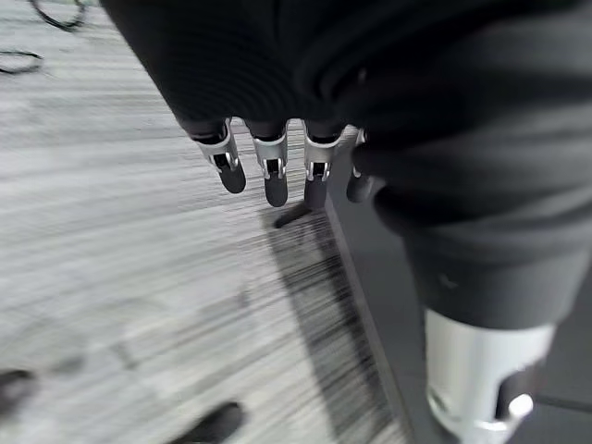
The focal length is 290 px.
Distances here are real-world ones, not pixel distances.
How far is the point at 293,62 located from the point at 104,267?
0.583m

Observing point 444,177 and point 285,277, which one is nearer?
point 444,177

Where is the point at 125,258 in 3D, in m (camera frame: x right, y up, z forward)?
(-0.328, -0.037, 0.538)

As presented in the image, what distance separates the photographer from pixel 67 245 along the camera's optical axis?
499mm

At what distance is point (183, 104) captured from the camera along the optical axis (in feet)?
0.274

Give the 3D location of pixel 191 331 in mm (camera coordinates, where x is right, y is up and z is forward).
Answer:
(-220, -185, 574)

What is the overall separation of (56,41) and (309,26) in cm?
74.4

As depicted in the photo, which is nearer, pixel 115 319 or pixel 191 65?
pixel 191 65

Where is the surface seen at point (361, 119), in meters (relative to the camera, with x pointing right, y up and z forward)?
(0.013, 0.026, 0.064)

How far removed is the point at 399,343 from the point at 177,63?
55.5 cm

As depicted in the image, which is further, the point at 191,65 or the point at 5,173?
the point at 5,173

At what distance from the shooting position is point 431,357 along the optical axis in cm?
7.6

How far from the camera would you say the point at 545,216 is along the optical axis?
0.169 feet

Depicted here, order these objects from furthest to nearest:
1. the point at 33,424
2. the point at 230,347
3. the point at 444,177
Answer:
the point at 230,347 → the point at 33,424 → the point at 444,177

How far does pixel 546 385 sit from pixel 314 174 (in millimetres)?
398

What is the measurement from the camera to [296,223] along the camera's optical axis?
74.5cm

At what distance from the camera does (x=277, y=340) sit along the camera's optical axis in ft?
2.193

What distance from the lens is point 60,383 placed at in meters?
0.463

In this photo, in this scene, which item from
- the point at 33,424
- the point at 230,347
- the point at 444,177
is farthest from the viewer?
the point at 230,347

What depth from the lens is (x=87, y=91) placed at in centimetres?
55.1

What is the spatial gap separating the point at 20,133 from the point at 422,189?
0.684 metres

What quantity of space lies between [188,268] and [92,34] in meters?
0.499

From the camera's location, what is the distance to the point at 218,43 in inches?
2.50
